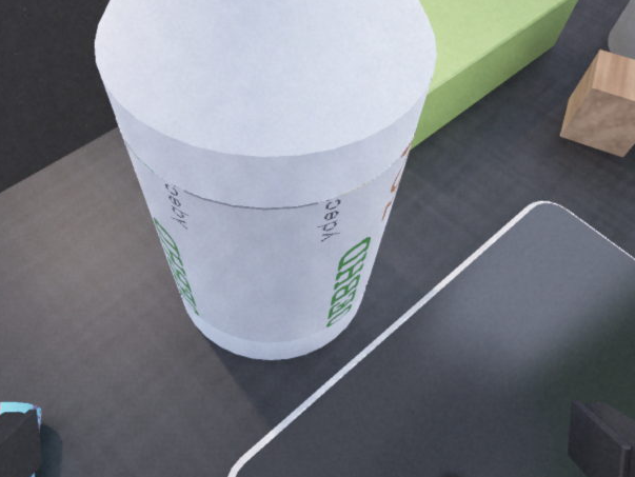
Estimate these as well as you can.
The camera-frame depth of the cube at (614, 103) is 7.8 inches.
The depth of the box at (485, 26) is 8.2 inches.
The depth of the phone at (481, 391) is 5.8 inches.
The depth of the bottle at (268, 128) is 3.0 inches.
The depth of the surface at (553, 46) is 10.0 inches.
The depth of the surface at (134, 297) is 6.5 inches.
